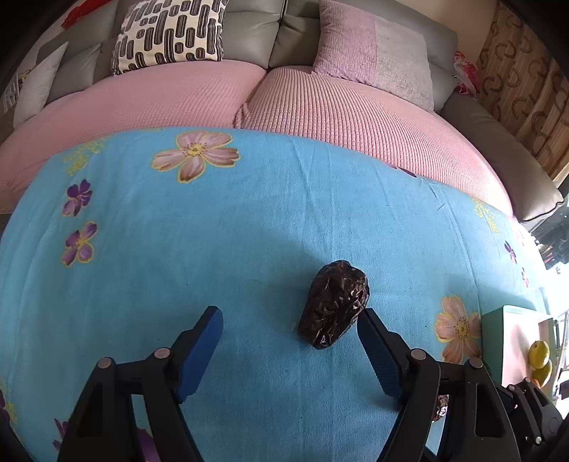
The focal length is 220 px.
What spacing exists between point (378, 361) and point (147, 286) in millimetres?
142

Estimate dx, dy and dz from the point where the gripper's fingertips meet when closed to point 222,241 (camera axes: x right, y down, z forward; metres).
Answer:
(-0.046, -0.041, 0.019)

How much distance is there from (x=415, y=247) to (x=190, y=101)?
0.391 metres

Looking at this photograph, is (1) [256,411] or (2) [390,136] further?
(2) [390,136]

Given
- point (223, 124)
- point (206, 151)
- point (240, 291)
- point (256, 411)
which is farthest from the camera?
point (223, 124)

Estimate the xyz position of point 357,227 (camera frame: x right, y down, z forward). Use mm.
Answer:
(59, -20, 180)

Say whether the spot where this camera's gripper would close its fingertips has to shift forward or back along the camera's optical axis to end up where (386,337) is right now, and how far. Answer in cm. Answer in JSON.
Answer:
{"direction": "back", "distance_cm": 4.9}

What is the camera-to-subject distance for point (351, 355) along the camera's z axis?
0.418 feet

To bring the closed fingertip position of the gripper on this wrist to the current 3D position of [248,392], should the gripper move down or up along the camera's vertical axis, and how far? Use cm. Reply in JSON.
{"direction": "down", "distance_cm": 4.7}

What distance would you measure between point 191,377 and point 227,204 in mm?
131

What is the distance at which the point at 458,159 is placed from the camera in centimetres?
33.4

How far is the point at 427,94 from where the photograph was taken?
44.0 cm

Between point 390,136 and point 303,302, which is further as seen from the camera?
point 390,136

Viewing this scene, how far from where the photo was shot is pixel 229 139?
0.675ft

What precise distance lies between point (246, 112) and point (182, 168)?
0.208 meters

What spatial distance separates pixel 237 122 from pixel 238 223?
0.237 m

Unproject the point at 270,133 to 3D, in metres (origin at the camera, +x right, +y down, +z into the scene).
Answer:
(-0.021, -0.133, 0.222)

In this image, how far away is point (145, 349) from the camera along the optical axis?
10.3 cm

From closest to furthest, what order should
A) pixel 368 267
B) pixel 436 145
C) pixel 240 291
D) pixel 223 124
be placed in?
pixel 240 291 < pixel 368 267 < pixel 223 124 < pixel 436 145

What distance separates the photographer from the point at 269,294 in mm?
138

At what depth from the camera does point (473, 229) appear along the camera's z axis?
0.734 ft

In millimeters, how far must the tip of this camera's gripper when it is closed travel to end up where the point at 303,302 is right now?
14

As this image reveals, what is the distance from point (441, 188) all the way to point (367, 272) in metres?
0.217

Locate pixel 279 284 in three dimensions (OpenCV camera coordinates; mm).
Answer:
(-6, 23, 143)

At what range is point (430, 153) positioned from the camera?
1.022 feet

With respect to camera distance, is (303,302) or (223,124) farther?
(223,124)

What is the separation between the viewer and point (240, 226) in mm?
158
